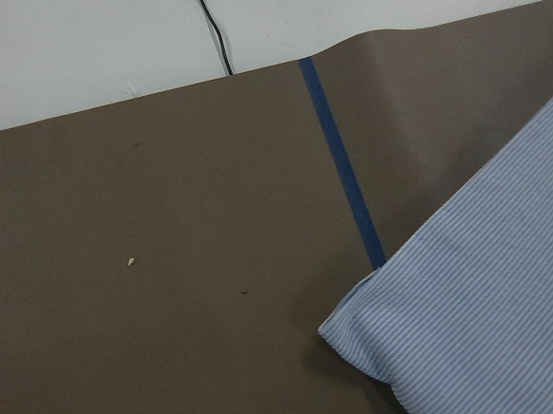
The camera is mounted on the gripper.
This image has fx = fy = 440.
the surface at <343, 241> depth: 28.5 cm
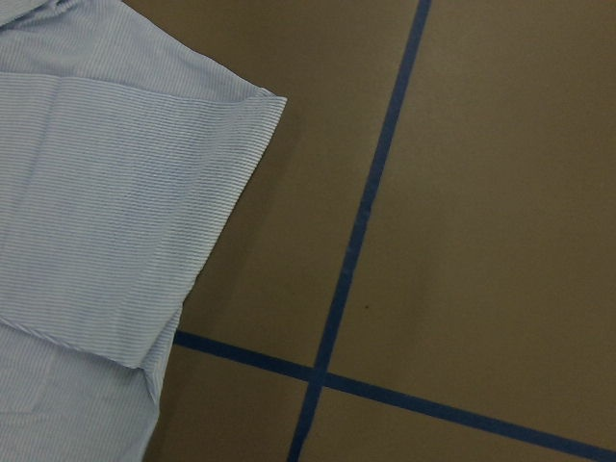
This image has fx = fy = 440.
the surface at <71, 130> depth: 33.9 cm
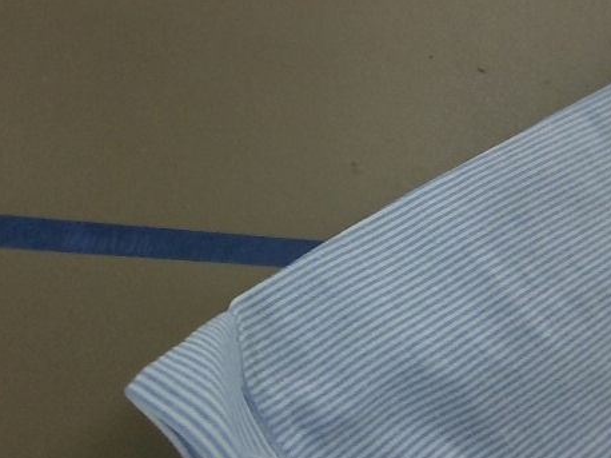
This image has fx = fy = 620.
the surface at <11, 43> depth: 19.8 cm
